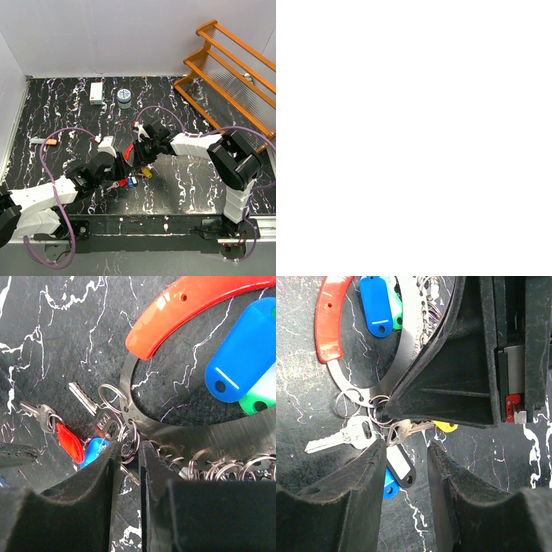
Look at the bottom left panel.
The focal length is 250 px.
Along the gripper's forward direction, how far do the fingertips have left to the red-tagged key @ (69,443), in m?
Still 0.026m.
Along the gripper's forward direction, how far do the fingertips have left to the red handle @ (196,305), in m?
Still 0.024m.
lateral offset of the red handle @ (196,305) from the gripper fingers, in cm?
That's 3.2cm to the right.
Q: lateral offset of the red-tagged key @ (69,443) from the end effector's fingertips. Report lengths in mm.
47mm to the left, more or less.
